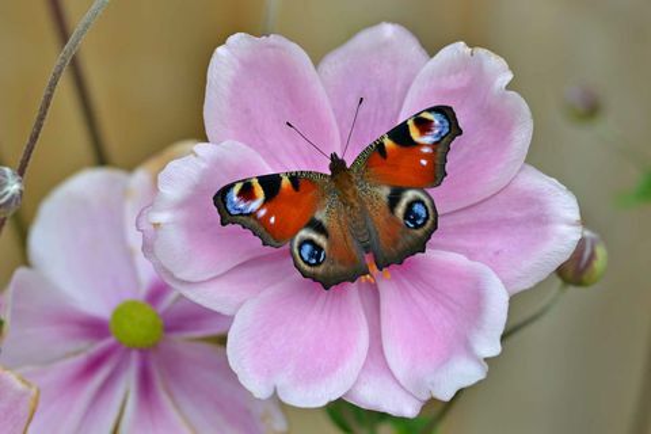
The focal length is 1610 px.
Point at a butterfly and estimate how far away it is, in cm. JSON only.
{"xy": [351, 202], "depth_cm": 32.6}
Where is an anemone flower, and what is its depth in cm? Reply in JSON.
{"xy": [427, 285], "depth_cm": 35.4}
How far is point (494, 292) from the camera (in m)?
0.33
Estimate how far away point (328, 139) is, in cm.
35.3
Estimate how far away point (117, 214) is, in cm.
39.6
